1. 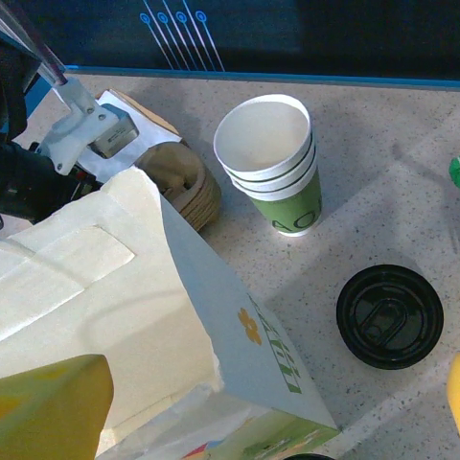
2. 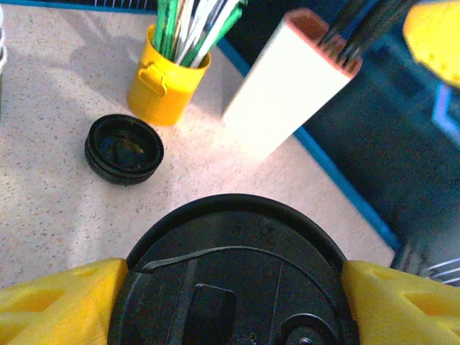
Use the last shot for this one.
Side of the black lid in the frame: left.
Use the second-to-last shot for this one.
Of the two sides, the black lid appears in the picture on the right.
